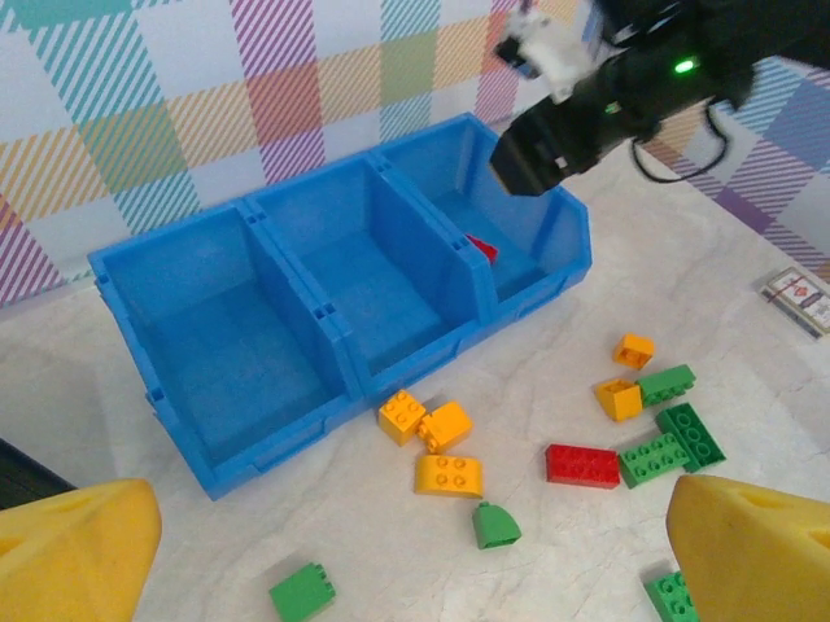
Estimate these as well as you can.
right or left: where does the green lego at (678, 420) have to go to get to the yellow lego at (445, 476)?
Left
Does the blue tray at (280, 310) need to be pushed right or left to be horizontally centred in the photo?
Right
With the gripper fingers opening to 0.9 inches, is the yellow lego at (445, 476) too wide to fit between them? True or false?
True
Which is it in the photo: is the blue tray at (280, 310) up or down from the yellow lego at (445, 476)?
Up
